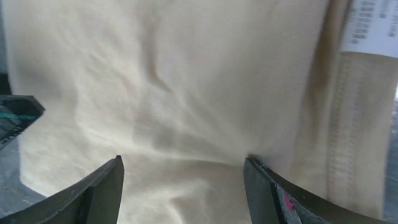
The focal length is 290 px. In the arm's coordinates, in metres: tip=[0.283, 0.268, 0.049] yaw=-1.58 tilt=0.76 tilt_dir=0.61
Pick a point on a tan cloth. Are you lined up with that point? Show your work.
Tan cloth: pixel (173, 79)
Spot straight below the gripper: (193, 158)
Error right in the image ≈ -0.009 m
Error up in the image ≈ 0.042 m
Image right, in the arm's axes = (cos(yaw), sin(yaw)) = (cos(-1.58), sin(-1.58)) = (-0.009, -1.000)
Image up, in the arm's axes = (-sin(yaw), cos(yaw)) = (1.000, -0.009)
Move = error right × image right + error up × image up = -0.009 × (-0.009, -1.000) + 0.042 × (1.000, -0.009) = (0.042, 0.009) m
Goal = tip + move = (0.283, 0.268) + (0.042, 0.009) = (0.325, 0.277) m
Length of the move = √(0.042² + 0.009²) = 0.043 m
Lined up (within 0.02 m)? 0.043 ≥ 0.02, so no
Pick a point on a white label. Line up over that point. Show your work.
White label: pixel (387, 19)
Spot straight below the gripper: (193, 158)
Error right in the image ≈ 0.079 m
Error up in the image ≈ 0.069 m
Image right, in the arm's axes = (cos(yaw), sin(yaw)) = (cos(-1.58), sin(-1.58)) = (-0.009, -1.000)
Image up, in the arm's axes = (-sin(yaw), cos(yaw)) = (1.000, -0.009)
Move = error right × image right + error up × image up = 0.079 × (-0.009, -1.000) + 0.069 × (1.000, -0.009) = (0.068, -0.080) m
Goal = tip + move = (0.283, 0.268) + (0.068, -0.080) = (0.351, 0.188) m
Length of the move = √(0.068² + (-0.080)²) = 0.105 m
Lined up before moving (within 0.02 m)? 0.105 ≥ 0.02, so no
